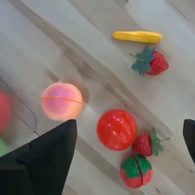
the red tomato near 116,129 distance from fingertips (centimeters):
11.9
